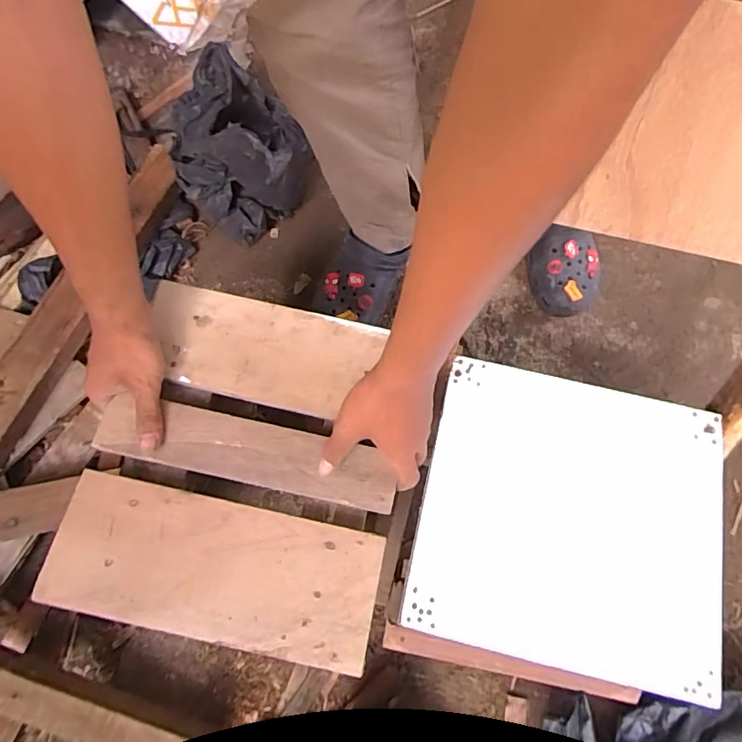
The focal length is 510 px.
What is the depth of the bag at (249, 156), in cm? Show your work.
Edge pixels: (179, 97), (293, 214)
Actual span: about 25.2 cm
Span in pixels = sqrt((293 - 179)^2 + (214 - 97)^2) = 163 px
Depth = focal length * actual span / span in pixels = 510 * 25.2 / 163 = 78.8 cm
